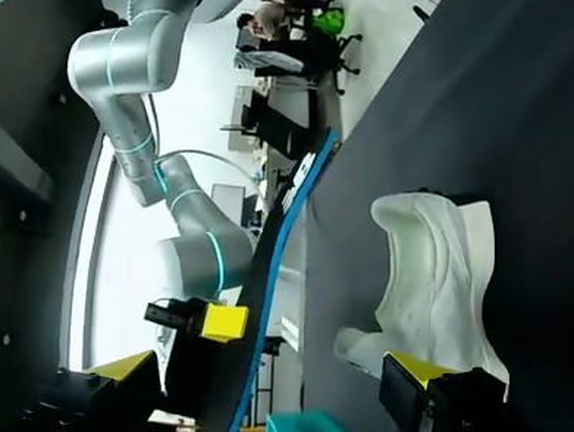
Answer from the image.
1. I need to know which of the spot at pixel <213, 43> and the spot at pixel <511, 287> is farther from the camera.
The spot at pixel <213, 43>.
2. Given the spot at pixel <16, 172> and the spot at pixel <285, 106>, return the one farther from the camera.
The spot at pixel <285, 106>.
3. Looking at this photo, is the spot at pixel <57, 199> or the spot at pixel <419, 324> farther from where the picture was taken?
The spot at pixel <57, 199>.
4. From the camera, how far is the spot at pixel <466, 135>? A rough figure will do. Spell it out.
One foot.
